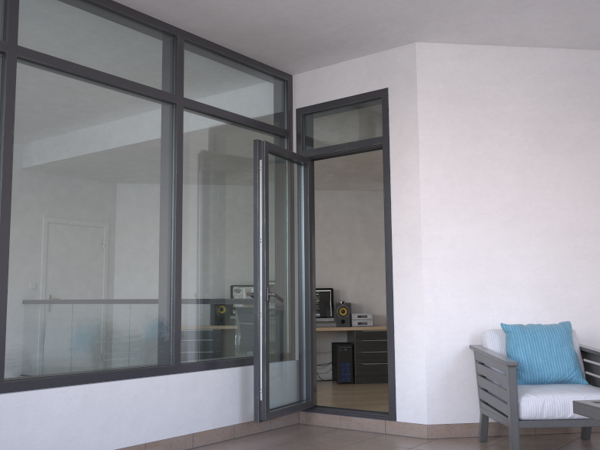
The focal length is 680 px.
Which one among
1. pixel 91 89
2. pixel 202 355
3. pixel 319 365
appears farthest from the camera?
pixel 319 365

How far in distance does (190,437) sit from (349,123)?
104 inches

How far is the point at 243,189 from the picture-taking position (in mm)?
5272

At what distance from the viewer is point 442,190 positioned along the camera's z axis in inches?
197

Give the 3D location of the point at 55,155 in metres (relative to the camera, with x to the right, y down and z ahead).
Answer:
(-1.43, -0.41, 4.01)

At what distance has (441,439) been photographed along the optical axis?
4.74 meters

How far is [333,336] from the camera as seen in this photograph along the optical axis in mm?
9617

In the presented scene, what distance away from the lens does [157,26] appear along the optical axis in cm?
468

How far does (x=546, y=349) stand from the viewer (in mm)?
4449

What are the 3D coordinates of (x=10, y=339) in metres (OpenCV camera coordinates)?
(-1.56, 0.62, 3.70)

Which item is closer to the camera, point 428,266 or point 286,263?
point 428,266

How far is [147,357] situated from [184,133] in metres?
1.57

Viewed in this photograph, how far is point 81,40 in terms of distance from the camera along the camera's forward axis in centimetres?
421

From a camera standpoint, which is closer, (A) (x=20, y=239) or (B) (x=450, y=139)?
(A) (x=20, y=239)

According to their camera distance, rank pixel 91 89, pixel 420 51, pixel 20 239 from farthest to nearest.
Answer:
1. pixel 420 51
2. pixel 91 89
3. pixel 20 239

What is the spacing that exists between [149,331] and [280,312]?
1.07 m

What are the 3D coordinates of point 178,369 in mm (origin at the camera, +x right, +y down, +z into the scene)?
(-812, 970, 4578)

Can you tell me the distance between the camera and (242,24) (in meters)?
4.78

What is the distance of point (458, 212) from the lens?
196 inches

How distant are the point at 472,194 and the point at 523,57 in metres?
1.16

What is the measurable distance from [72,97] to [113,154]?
1.39 ft

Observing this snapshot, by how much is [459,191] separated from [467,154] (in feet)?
0.94

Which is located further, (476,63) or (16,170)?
(476,63)
